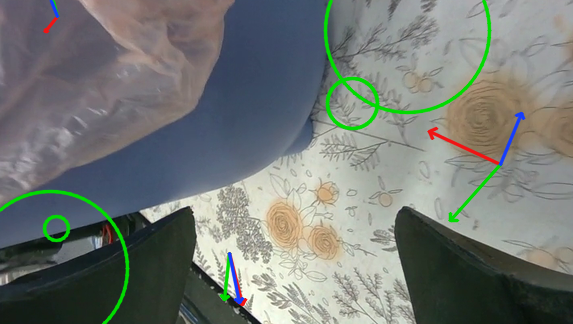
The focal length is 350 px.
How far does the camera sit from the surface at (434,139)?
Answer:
20.1 cm
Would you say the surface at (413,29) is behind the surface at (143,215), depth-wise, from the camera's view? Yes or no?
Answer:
no
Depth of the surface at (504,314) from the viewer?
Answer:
6.8 cm
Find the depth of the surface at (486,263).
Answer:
8.1 cm
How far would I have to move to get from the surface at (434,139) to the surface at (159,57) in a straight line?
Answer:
16.2 cm
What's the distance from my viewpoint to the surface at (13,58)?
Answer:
7.9 cm
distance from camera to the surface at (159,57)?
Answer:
9.4 cm
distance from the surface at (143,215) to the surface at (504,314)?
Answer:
46.8 cm
